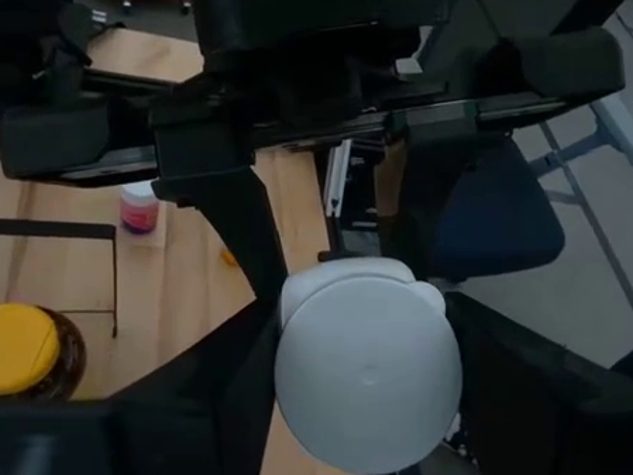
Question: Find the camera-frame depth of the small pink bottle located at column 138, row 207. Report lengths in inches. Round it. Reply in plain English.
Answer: Looking through the camera, the small pink bottle located at column 138, row 207 is about 18 inches away.

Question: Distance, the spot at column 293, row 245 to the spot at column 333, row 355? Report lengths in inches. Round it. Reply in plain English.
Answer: The actual distance between the spot at column 293, row 245 and the spot at column 333, row 355 is close to 18 inches.

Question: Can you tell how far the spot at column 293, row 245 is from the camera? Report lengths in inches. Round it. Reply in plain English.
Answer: The z-distance from the camera to the spot at column 293, row 245 is 21 inches.

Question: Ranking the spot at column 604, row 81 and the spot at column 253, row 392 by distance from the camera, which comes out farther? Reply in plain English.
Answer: Of the spot at column 604, row 81 and the spot at column 253, row 392, the one sitting further away is the spot at column 604, row 81.

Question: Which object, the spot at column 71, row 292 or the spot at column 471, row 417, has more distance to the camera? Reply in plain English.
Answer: In terms of distance to the camera, between the spot at column 71, row 292 and the spot at column 471, row 417 the larger belongs to the spot at column 71, row 292.

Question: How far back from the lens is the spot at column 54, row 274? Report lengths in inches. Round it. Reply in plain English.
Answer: The spot at column 54, row 274 sits 17 inches from the camera.

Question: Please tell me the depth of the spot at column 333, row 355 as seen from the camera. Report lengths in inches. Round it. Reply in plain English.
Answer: The distance between the camera and the spot at column 333, row 355 comes out to 4 inches.

